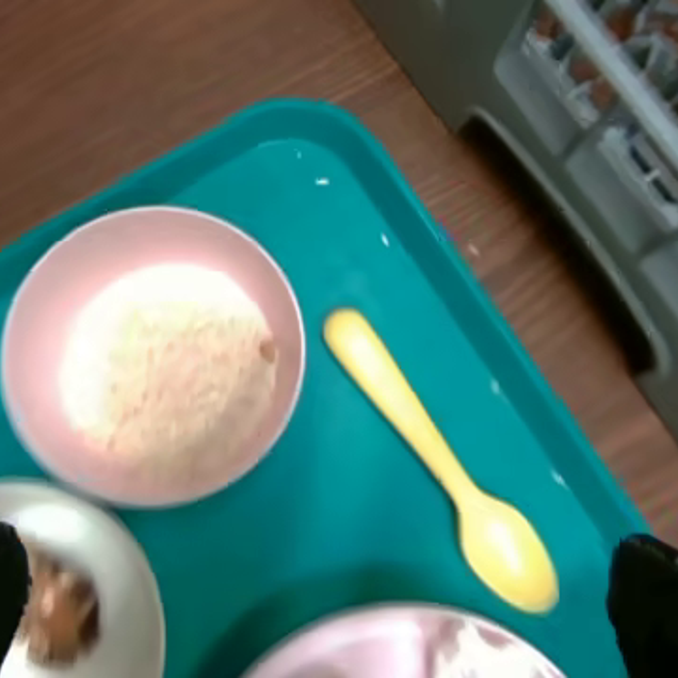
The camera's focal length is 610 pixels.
Question: In the picture, would the teal tray at (324, 537) be moved right or left to get to the pale pink-white plate at (144, 236)?
Answer: left

Question: Image question: is the teal tray at (324, 537) up or down from the pale pink-white plate at (144, 236)?
Answer: down

